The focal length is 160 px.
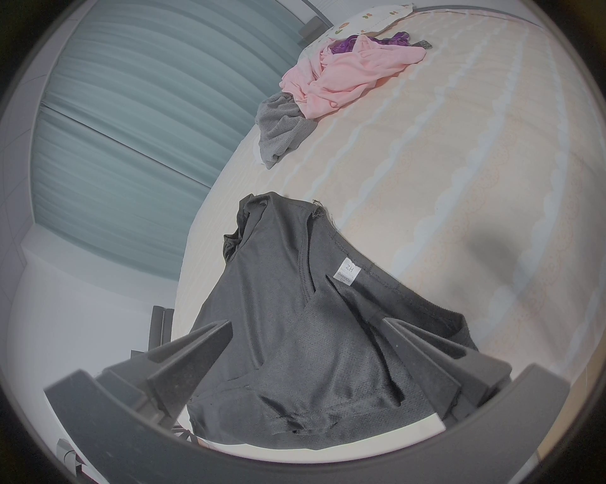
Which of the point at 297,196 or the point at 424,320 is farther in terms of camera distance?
the point at 297,196

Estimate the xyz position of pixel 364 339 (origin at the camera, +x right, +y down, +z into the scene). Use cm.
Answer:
(4.5, 7.1, 10.4)

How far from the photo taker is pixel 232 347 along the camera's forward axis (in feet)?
0.727

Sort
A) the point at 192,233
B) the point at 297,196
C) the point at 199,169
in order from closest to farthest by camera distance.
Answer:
the point at 297,196, the point at 192,233, the point at 199,169

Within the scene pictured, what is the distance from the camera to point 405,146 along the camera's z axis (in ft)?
0.467

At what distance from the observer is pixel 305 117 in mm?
300

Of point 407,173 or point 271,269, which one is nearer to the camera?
point 407,173

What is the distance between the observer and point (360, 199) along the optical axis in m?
0.165

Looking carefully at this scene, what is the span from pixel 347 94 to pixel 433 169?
226mm

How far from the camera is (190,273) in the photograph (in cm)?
65.0

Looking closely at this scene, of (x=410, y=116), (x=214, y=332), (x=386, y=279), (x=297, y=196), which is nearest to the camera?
(x=214, y=332)

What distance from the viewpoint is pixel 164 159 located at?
1.091 metres

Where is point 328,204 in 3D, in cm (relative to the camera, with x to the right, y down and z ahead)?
(3.1, -4.4, 19.4)

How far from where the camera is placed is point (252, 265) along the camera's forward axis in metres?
0.256

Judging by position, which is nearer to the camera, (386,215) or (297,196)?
(386,215)

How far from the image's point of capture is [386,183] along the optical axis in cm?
14.8

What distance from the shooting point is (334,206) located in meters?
0.187

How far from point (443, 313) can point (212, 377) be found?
0.387m

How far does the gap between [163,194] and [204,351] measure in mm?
1894

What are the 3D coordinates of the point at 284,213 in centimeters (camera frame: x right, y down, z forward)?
(-2.6, -3.9, 22.6)

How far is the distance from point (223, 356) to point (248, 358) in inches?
3.45

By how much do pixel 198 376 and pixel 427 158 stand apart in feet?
0.748

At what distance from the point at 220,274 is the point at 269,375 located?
278 mm
